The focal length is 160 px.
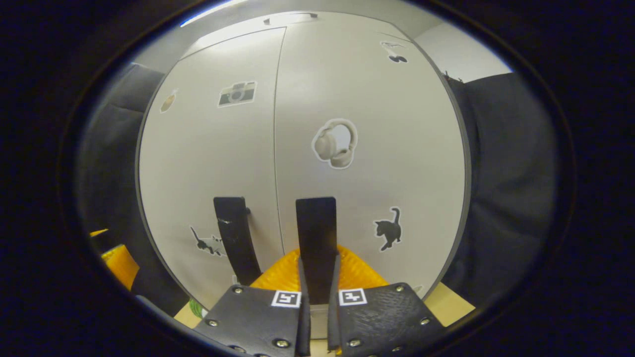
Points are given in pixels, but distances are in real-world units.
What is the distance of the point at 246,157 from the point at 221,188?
0.135 ft

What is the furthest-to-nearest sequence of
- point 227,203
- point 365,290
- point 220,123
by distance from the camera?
point 220,123
point 227,203
point 365,290

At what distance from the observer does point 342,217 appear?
132mm

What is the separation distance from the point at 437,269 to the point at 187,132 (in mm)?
367

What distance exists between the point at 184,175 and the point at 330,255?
168 millimetres

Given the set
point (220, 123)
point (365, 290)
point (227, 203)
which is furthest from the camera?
point (220, 123)

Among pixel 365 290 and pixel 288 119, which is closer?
pixel 365 290

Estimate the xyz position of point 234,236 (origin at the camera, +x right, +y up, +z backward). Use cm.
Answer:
(-6.3, -4.6, -10.1)

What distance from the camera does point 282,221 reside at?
13.1 centimetres

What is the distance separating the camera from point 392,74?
0.126m

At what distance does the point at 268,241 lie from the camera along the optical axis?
132 mm

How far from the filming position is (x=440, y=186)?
132 mm

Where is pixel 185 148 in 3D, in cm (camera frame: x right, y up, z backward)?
(-14.4, 4.3, -12.3)

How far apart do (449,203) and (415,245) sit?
0.066 metres

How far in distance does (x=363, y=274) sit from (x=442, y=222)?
123 mm

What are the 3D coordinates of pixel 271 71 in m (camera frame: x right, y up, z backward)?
(-0.050, 0.133, -0.123)

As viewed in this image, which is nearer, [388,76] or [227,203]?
[227,203]

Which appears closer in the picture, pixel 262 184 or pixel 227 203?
pixel 227 203

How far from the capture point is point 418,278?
0.141m

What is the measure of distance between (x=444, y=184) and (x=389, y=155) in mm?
79

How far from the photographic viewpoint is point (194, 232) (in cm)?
12.9

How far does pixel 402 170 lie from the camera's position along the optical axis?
0.130 metres

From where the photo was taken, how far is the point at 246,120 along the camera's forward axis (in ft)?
0.411
